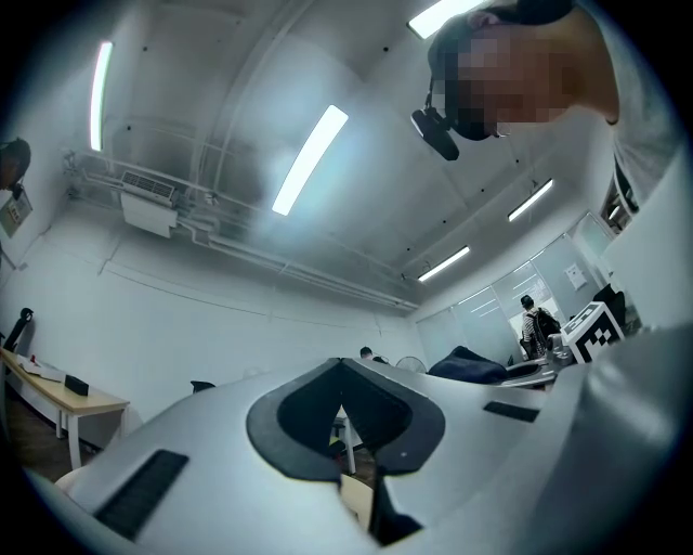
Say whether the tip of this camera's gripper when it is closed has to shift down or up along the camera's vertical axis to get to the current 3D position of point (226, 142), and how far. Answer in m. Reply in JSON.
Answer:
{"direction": "up", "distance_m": 1.639}

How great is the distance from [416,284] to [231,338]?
4548mm

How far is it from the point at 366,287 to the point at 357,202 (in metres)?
1.550

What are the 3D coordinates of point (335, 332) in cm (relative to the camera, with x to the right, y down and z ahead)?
(-16.7, 97.6, 281.1)

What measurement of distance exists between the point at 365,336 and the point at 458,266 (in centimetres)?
298.7

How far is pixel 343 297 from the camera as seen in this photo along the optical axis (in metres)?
3.389

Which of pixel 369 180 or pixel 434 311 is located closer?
pixel 369 180

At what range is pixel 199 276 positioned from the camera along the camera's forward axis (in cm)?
183.8

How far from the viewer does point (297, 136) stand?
5.291 feet

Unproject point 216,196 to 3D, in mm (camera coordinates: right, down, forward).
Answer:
(-1380, -867, 1383)

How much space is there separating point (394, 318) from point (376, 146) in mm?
3762

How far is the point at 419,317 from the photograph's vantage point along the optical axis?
423.4 cm

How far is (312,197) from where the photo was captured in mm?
2413

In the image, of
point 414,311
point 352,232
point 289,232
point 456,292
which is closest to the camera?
point 289,232

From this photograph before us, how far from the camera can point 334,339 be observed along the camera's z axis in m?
2.710

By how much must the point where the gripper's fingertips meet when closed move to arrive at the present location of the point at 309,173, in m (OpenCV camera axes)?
(-0.344, -1.037, 1.274)

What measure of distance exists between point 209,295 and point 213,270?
0.404 meters

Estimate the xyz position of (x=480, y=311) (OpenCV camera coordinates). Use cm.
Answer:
(313.2, 79.3, 309.9)

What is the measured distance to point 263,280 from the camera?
8.147 feet

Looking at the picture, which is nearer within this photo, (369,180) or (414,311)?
(369,180)

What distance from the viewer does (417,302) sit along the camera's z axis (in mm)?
4400

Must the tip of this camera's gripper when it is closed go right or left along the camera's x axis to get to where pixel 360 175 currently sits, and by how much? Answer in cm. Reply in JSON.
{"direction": "right", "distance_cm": 22.6}

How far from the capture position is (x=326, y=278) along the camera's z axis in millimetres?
2621

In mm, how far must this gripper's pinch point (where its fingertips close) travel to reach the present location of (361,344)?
3161

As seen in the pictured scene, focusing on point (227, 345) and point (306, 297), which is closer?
point (227, 345)

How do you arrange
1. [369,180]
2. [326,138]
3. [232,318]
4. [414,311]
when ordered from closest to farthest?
[326,138] → [232,318] → [369,180] → [414,311]

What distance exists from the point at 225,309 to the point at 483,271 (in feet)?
16.776
